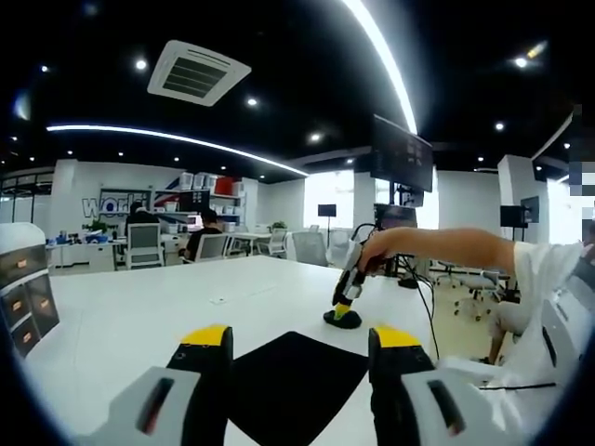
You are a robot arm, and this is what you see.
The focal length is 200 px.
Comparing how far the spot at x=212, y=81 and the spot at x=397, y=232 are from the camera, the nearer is the spot at x=397, y=232.
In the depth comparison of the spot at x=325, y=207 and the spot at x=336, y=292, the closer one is the spot at x=336, y=292.
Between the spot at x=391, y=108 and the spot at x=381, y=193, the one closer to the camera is the spot at x=391, y=108.
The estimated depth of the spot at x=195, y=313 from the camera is 45cm.
